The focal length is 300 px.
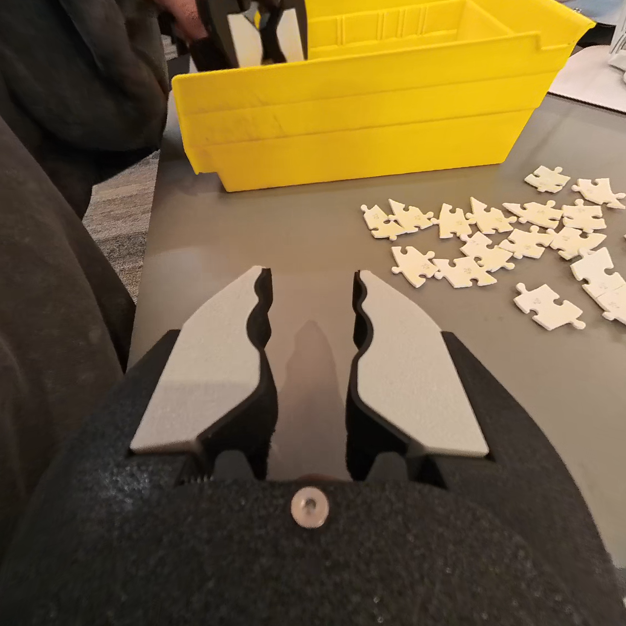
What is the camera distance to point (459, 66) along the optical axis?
202 mm

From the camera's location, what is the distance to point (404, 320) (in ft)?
0.318

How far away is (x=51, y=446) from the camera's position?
13.9 centimetres

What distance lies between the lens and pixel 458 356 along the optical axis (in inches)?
3.32

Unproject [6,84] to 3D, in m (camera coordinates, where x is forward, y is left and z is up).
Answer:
(0.229, 0.241, 0.181)

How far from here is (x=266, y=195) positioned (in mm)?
285

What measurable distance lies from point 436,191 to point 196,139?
20.9cm

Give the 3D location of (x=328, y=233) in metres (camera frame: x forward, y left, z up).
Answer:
(0.249, -0.013, 0.067)

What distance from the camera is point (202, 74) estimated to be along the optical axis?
197 mm

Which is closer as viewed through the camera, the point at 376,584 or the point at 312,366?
the point at 376,584

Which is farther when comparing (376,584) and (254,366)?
(254,366)

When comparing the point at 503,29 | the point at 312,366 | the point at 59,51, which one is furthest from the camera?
the point at 503,29

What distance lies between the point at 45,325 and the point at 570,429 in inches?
10.67

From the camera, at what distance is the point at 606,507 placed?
0.140 metres

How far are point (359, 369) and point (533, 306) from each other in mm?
173

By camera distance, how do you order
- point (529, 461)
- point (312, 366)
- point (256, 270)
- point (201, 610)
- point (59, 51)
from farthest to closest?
point (59, 51) → point (312, 366) → point (256, 270) → point (529, 461) → point (201, 610)

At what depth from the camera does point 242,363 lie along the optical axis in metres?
0.081

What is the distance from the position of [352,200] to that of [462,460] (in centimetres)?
24.6

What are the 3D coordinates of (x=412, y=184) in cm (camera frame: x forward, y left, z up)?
(27.4, -9.2, 12.0)

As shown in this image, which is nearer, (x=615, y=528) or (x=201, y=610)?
(x=201, y=610)

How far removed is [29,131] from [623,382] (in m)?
0.464

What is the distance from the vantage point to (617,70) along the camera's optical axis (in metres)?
0.346
